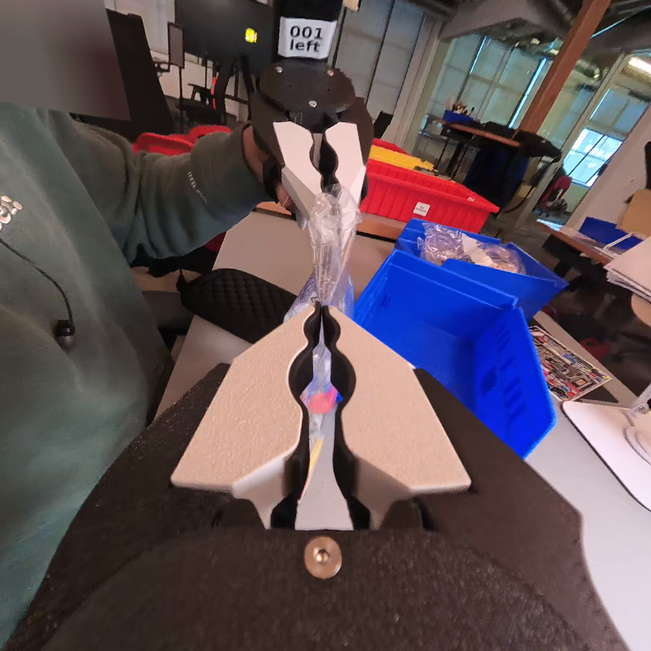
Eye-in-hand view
camera to the surface at (400, 168) distance pls
Use meters. Roughly is fine.
1.07 m.
Based on this photo, what's the distance between the surface at (228, 58) and the surface at (341, 291)? Use meters. Roughly is fine.
4.77 m.
Measure the surface at (542, 290) to the surface at (646, 199), straight line. Use meters. Roughly is fine.
1.75 m.
